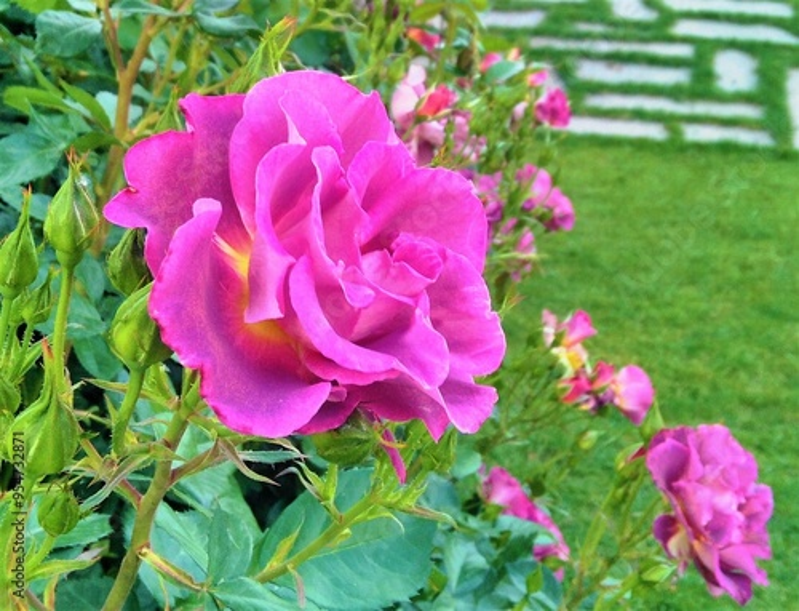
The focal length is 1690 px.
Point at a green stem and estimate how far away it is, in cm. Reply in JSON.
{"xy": [318, 541], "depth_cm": 41.9}
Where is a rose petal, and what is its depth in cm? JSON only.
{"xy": [226, 341], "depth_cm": 33.3}
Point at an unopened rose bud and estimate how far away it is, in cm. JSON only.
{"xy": [47, 427], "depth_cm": 34.0}
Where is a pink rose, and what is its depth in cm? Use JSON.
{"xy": [314, 261], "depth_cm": 33.2}
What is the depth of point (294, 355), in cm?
34.1
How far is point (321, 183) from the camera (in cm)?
33.4
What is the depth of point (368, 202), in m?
0.349
